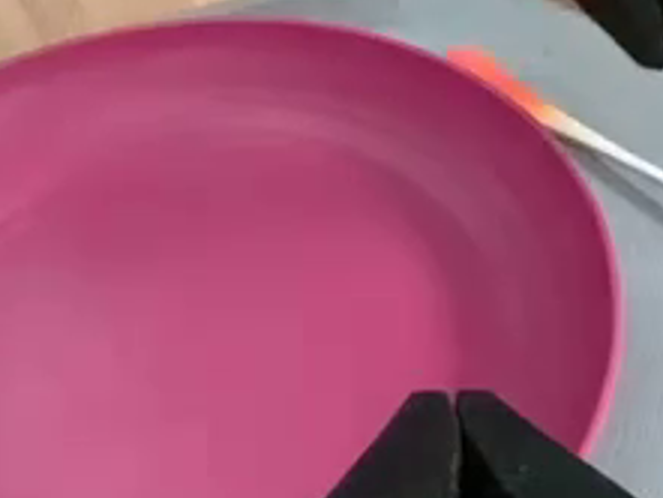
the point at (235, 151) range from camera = 34.6 centimeters
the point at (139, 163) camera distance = 34.6 centimeters
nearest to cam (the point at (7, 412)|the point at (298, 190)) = the point at (7, 412)
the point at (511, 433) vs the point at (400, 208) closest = the point at (511, 433)
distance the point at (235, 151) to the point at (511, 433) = 26.5 centimeters
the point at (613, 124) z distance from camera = 35.3 centimeters
